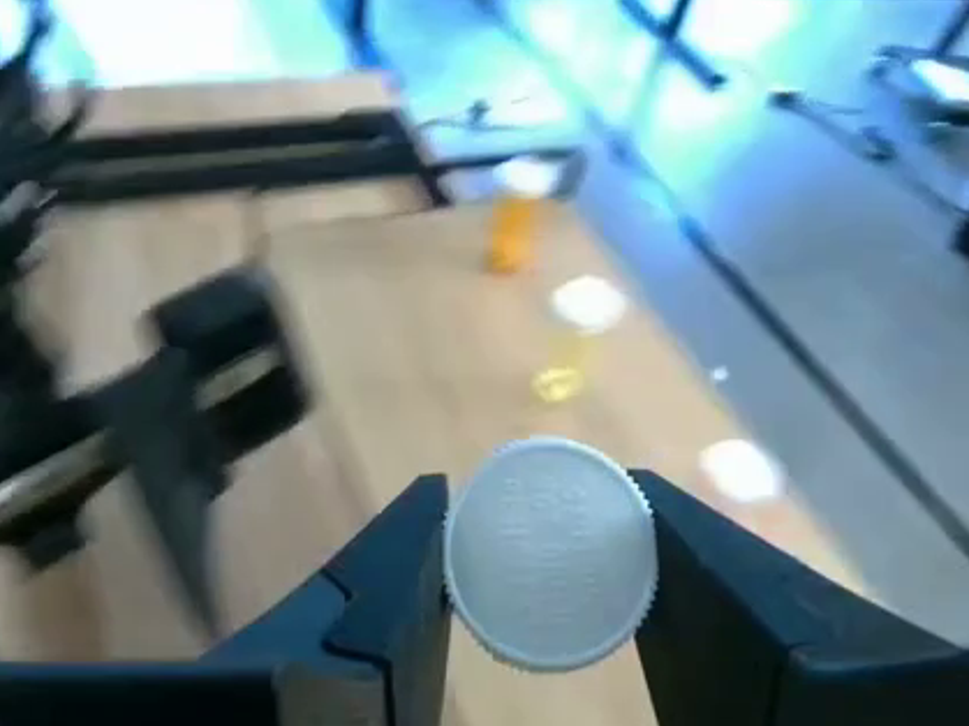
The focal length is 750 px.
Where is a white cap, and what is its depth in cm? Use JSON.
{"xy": [551, 532], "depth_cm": 8.8}
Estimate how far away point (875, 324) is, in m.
2.15
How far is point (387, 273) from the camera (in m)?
0.41
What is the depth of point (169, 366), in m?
0.24
